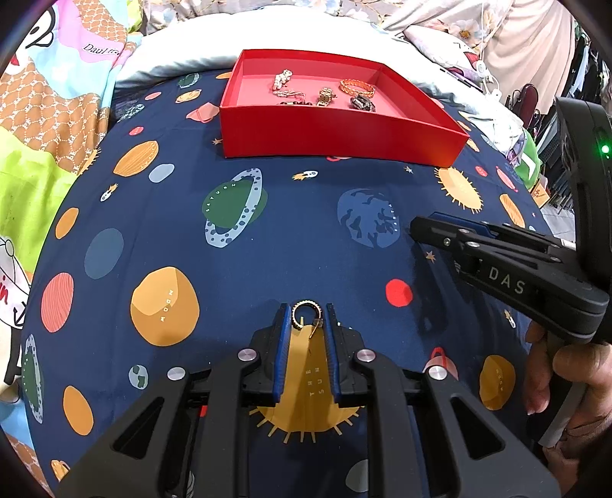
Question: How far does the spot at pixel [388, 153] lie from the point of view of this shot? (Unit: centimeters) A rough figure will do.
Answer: 20 centimeters

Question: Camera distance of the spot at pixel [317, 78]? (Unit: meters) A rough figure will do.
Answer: 0.31 meters

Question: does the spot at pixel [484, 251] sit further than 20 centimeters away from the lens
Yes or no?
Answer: no

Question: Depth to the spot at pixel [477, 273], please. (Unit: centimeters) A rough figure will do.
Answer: 9 centimeters

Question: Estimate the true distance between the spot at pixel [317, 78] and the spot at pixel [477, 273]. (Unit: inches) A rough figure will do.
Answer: 14 inches

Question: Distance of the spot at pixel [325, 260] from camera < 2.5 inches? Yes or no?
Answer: no

